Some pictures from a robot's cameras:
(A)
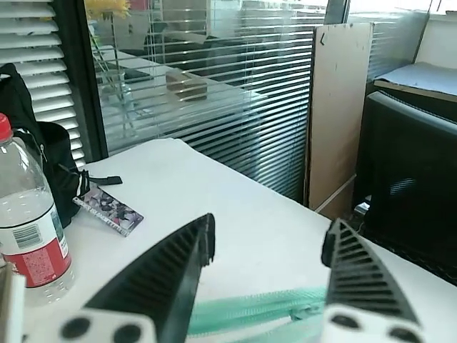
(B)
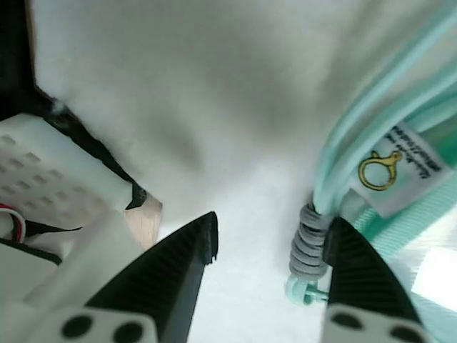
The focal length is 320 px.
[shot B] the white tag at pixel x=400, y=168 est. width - 31 mm.
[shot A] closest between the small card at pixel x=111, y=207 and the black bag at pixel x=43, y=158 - The black bag.
